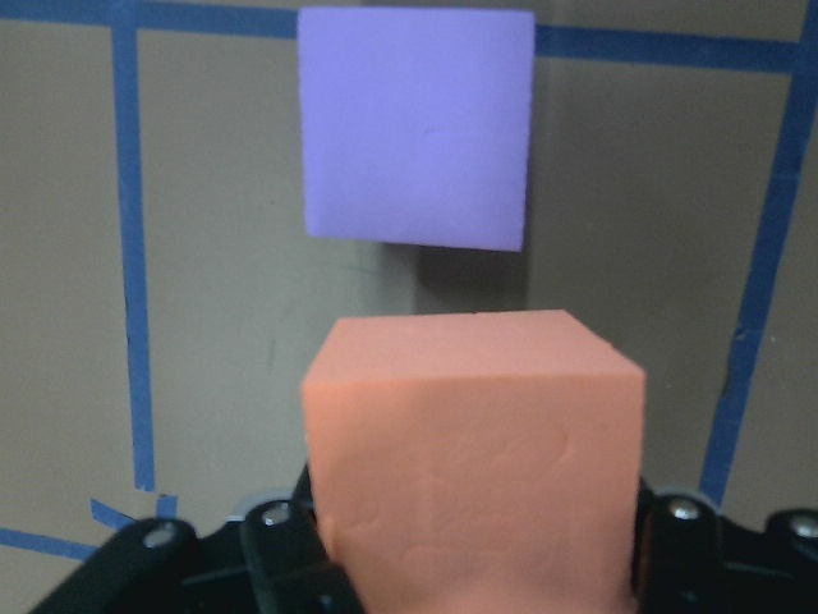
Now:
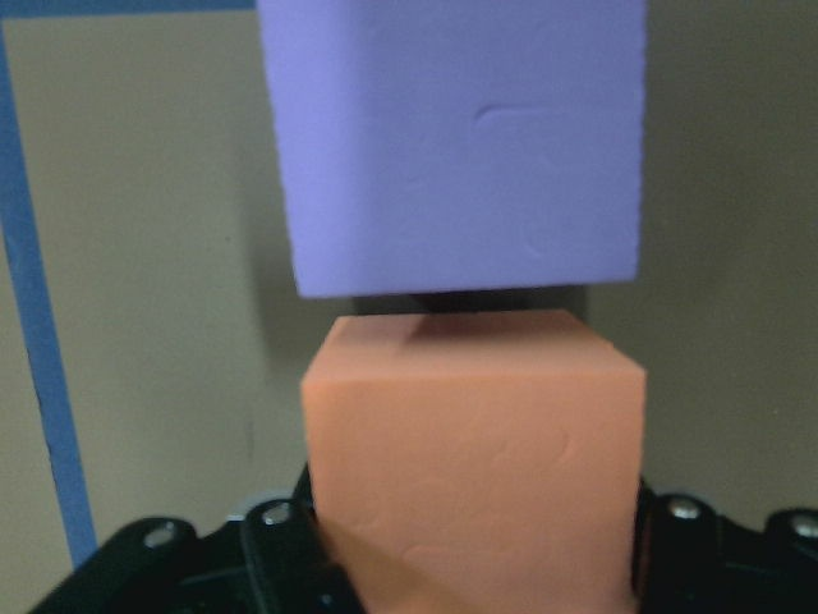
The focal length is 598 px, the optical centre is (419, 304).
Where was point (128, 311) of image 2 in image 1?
[195, 245]
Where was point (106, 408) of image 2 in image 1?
[170, 314]
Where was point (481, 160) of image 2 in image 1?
[425, 161]
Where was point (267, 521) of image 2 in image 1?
on the gripper
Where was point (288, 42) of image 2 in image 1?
[315, 76]
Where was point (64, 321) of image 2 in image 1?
[150, 246]
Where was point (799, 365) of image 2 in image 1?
[687, 349]
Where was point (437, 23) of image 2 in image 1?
[406, 74]
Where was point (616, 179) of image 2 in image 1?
[509, 182]
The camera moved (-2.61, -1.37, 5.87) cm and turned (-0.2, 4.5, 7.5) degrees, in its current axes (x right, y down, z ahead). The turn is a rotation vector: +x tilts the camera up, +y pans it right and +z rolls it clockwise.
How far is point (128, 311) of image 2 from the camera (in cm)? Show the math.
Match in image 1: (195, 245)
Lens distortion: small
Without the rotation = (195, 245) rotated by (0.2, -4.5, -7.5) degrees = (134, 275)
Parallax in y = 275 − 311 = -36 px
Pixels from centre = 275 − 304 = -29 px
Depth = (focal length × move down − pixels from centre × move ahead) ÷ parallax = (598 × (-1.37) − (-29) × 5.87) ÷ (-36) = (-819.26 − (-170.23)) ÷ (-36) = -649.03 ÷ (-36) = 18.0 cm
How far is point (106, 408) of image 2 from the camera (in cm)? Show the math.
Match in image 1: (170, 314)
Lens distortion: small
Without the rotation = (170, 314) rotated by (0.2, -4.5, -7.5) degrees = (117, 349)
Parallax in y = 349 − 408 = -59 px
Pixels from centre = 349 − 304 = 45 px
Depth = (focal length × move down − pixels from centre × move ahead) ÷ parallax = (598 × (-1.37) − 45 × 5.87) ÷ (-59) = (-819.26 − 264.15) ÷ (-59) = -1083.41 ÷ (-59) = 18.4 cm
